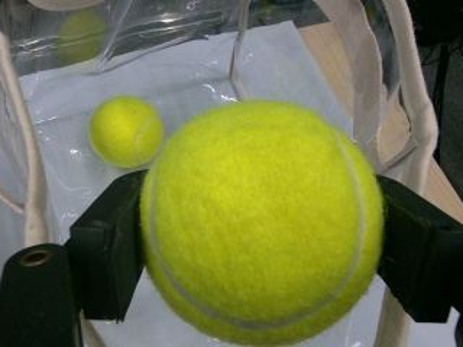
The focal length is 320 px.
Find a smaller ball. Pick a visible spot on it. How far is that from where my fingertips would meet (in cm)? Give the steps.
Where the fingertips would meet: pixel (249, 197), depth ≈ 11.2 cm
Smaller ball: pixel (125, 130), depth ≈ 26.8 cm
Ahead = object depth − fingertip depth = 26.8 − 11.2 = 15.6 cm
Right of the fingertips ≈ -9.4 cm
Down from the fingertips ≈ -4.5 cm
Total distance = √(ahead² + right² + down²) = √(15.6² + (-9.4)² + (-4.5)²) = 18.8 cm
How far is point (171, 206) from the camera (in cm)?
7.6
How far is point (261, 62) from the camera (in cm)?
38.8
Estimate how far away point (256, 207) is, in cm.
7.0
